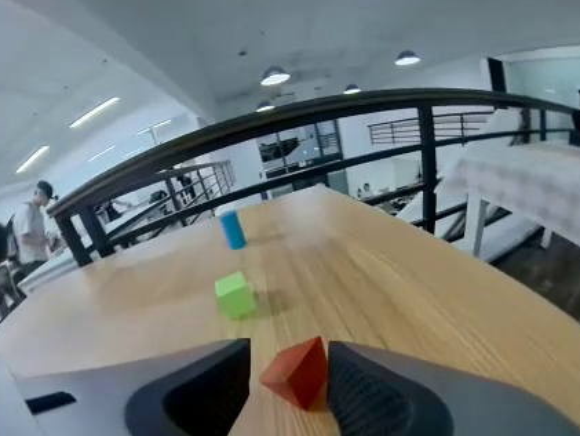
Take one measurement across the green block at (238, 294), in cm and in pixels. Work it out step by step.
Real size ≈ 3.2 cm
Edges: (219, 302), (251, 289)
Apparent size = sqrt((251 - 219)^2 + (302 - 289)^2) = 35 px
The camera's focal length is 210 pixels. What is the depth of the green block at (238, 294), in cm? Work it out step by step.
Distance from the camera = focal length * real size / apparent size = 210 * 3.2 / 35 = 19.2 cm
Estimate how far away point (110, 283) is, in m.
0.355
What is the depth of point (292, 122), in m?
0.626
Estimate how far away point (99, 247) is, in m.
0.665
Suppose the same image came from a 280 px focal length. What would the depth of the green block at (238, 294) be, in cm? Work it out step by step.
Distance from the camera = focal length * real size / apparent size = 280 * 3.2 / 35 = 25.6 cm
